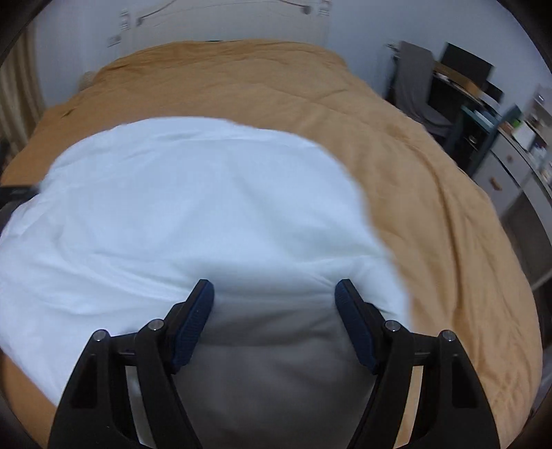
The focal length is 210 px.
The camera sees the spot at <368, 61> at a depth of 127.4 centimetres.
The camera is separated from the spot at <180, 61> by 80.1 centimetres.
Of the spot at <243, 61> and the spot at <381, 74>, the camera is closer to the spot at <243, 61>.
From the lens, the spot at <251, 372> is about 9.8 centimetres away.
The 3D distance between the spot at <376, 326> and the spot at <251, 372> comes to 7.2 centimetres.
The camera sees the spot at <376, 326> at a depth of 7.3 centimetres.
